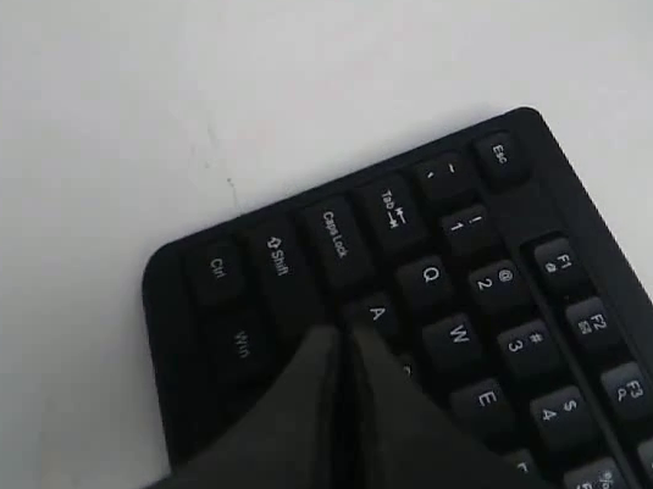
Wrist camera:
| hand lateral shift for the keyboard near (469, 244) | right 3.9cm |
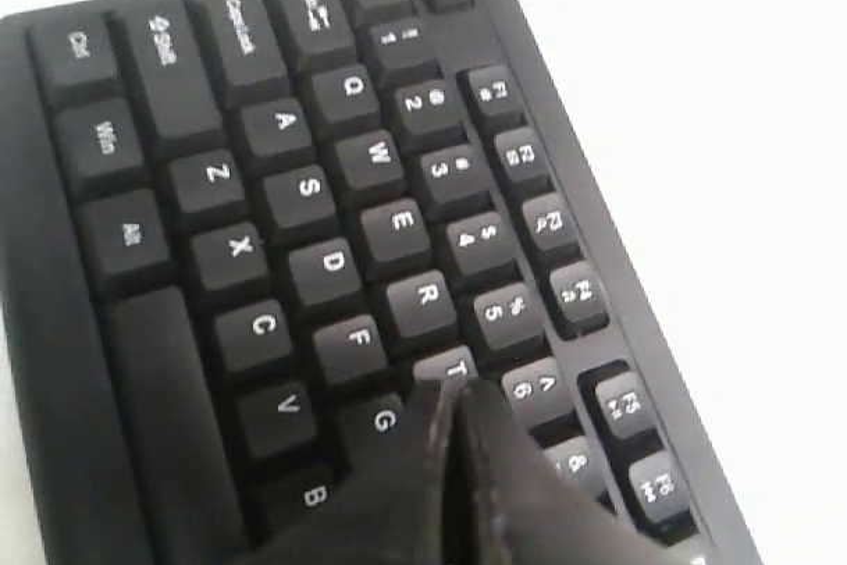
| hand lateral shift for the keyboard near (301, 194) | left 3.5cm |
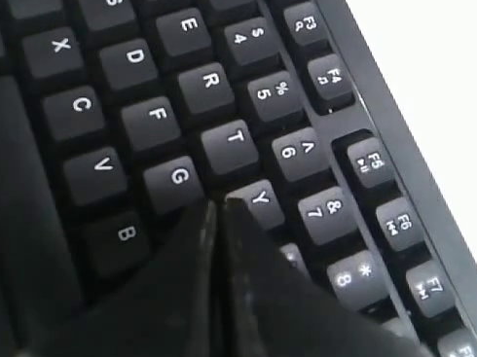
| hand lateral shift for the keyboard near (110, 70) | left 3.0cm |
